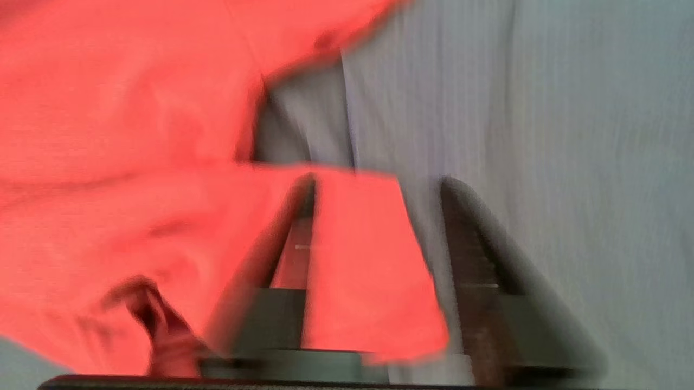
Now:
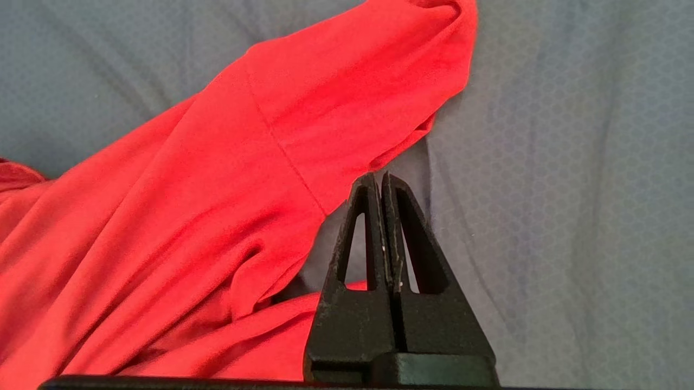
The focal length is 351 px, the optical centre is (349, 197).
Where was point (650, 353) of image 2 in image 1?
[570, 233]
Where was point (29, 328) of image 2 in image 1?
out of view
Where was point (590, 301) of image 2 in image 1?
[509, 188]
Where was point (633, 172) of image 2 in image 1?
[540, 60]
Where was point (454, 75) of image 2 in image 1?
out of view
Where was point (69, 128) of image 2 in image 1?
out of view
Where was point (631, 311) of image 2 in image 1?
[550, 194]
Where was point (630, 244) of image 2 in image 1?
[543, 129]
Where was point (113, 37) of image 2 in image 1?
out of view
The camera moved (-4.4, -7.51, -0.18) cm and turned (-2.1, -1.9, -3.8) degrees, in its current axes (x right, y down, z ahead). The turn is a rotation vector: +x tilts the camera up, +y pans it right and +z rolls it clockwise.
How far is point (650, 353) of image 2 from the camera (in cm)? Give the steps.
In image 1: (570, 233)
Lens distortion: small
Corrected for the turn = (570, 233) rotated by (2.1, 1.9, 3.8) degrees = (583, 236)
Shift in y = 236 − 353 = -117 px
Pixels from centre = 236 − 197 = 39 px
Depth = (focal length × move down − pixels from centre × move ahead) ÷ shift = (351 × (-7.51) − 39 × (-0.18)) ÷ (-117) = (-2636.01 − (-7.02)) ÷ (-117) = -2628.99 ÷ (-117) = 22.5 cm
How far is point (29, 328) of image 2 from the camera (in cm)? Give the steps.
In image 1: out of view, so can't triangulate
Estimated depth ≈ 21.3 cm
